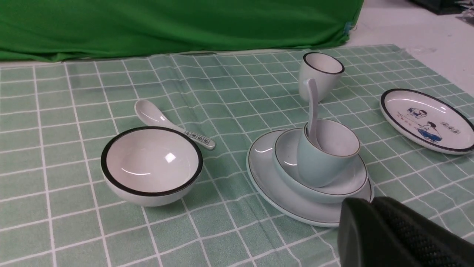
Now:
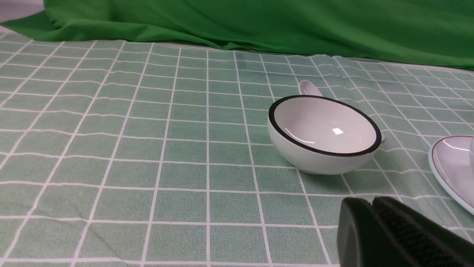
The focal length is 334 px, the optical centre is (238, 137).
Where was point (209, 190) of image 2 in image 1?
[54, 250]
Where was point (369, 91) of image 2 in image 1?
[204, 92]
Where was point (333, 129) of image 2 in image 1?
[166, 157]
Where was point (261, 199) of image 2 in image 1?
[107, 243]
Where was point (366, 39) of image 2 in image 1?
[197, 35]
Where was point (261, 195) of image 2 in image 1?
[107, 238]
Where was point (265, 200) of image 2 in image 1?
[111, 243]
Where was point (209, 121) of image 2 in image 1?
[46, 165]
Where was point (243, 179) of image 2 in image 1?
[88, 226]
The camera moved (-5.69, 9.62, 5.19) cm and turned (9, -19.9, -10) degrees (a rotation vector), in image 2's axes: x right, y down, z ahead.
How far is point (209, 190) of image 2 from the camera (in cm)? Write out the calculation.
Match in image 1: (54, 250)
Lens distortion: small
Corrected for the turn = (54, 250) rotated by (-9, 19.9, 10) degrees = (160, 271)
Parallax in y = 271 - 190 = 81 px
Pixels from centre = 271 - 137 = 134 px
Depth = (focal length · move down - pixels from centre · move ahead) / parallax = (334 · 9.62 - 134 · 5.19) / 81 = (3213.08 - 695.46) / 81 = 2517.62 / 81 = 31.1 cm
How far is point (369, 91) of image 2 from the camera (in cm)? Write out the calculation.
Match in image 1: (204, 92)
Lens distortion: small
Corrected for the turn = (204, 92) rotated by (-9, 19.9, 10) degrees = (325, 150)
Parallax in y = 150 - 91 = 59 px
Pixels from centre = 150 - 137 = 13 px
Depth = (focal length · move down - pixels from centre · move ahead) / parallax = (334 · 9.62 - 13 · 5.19) / 59 = (3213.08 - 67.47) / 59 = 3145.61 / 59 = 53.3 cm
